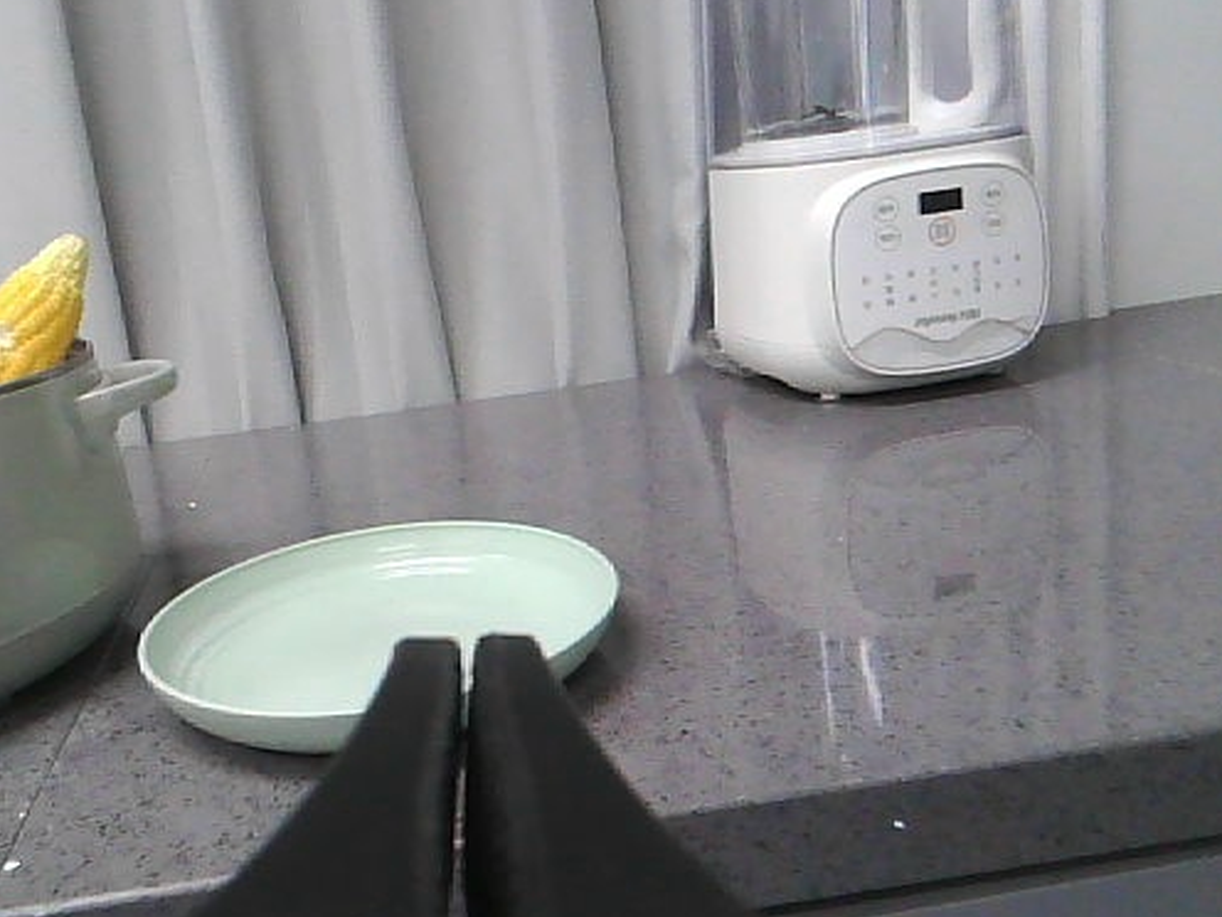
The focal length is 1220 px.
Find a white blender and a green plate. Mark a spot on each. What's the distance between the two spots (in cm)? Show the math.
White blender: at (875, 213), depth ≈ 78.2 cm
Green plate: at (267, 654), depth ≈ 51.7 cm
Offset in the image plane ≈ 42.0 cm
Depth offset = 78.2 − 51.7 = 26.5 cm
Straight-line distance = √(offset in the image plane² + depth offset²) = √(42.0² + 26.5²) = 49.7 cm
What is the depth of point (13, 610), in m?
0.489
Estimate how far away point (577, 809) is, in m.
0.085
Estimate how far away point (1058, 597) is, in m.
0.499
